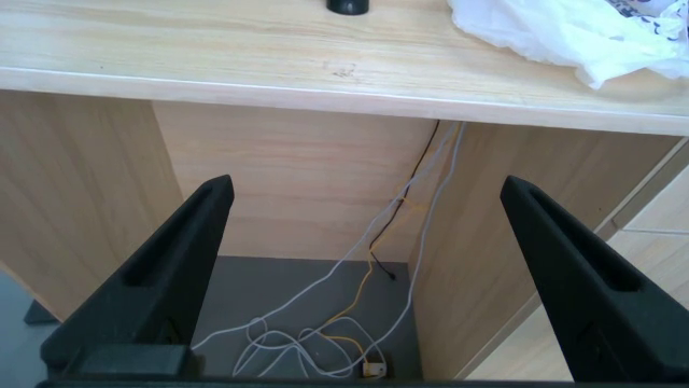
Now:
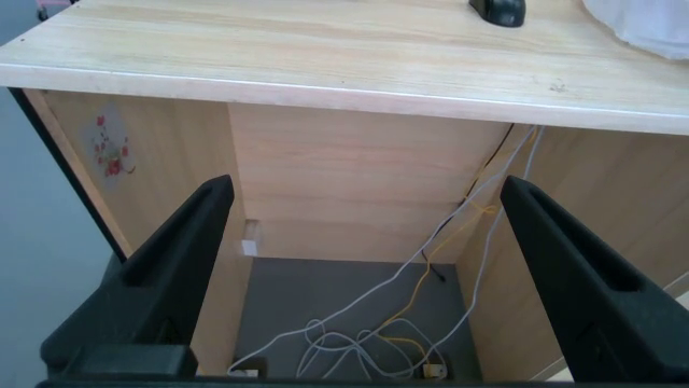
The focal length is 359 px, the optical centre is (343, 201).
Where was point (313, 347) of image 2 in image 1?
[253, 345]
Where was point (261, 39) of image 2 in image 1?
[40, 25]
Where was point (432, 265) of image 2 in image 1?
[380, 263]
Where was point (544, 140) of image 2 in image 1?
[465, 137]
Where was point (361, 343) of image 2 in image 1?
[301, 341]
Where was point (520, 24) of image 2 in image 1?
[362, 12]
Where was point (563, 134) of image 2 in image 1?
[481, 129]
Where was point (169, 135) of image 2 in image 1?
[45, 127]
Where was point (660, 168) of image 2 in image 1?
[546, 162]
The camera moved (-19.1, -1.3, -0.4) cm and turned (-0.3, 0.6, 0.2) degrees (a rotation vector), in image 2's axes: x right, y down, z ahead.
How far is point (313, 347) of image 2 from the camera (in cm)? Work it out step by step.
Same point in image 1: (253, 345)
Lens distortion: small
Without the rotation = (253, 345) rotated by (0.3, -0.6, -0.2) degrees = (250, 344)
Parallax in x = 250 - 313 = -63 px
Pixels from centre = 250 - 343 = -93 px
Depth = (focal length × move right - pixels from centre × move ahead) / parallax = (359 × (-19.1) - (-93) × (-0.4)) / (-63) = (-6856.9 - 37.2) / (-63) = -6894.1 / (-63) = 109.4 cm
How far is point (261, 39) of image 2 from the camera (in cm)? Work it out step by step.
Same point in image 1: (40, 25)
Lens distortion: small
Without the rotation = (40, 25) rotated by (0.3, -0.6, -0.2) degrees = (32, 22)
Parallax in x = 32 - 261 = -229 px
Pixels from centre = 32 - 343 = -311 px
Depth = (focal length × move right - pixels from centre × move ahead) / parallax = (359 × (-19.1) - (-311) × (-0.4)) / (-229) = (-6856.9 - 124.4) / (-229) = -6981.3 / (-229) = 30.5 cm
